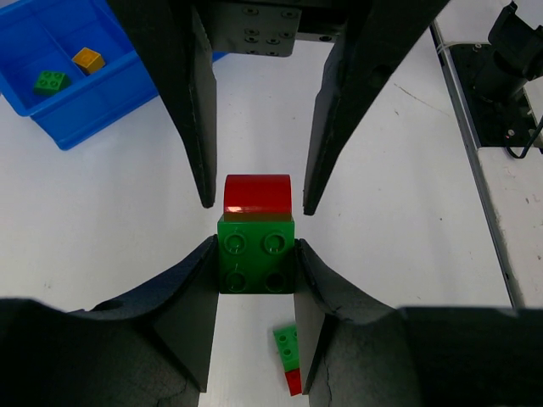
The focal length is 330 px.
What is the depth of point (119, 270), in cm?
39.9
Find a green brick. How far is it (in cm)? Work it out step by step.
Location: (287, 335)
Edge pixels: (284, 328), (295, 368)
Size in pixels = sqrt((295 - 284)^2 + (368 - 328)^2) = 41 px
Actual size: about 4.0 cm
Depth = focal length * actual size / size in pixels = 330 * 4.0 / 41 = 32.2 cm
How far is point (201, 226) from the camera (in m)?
0.423
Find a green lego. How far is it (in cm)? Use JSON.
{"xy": [49, 84], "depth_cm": 48.2}
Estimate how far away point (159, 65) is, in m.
0.108
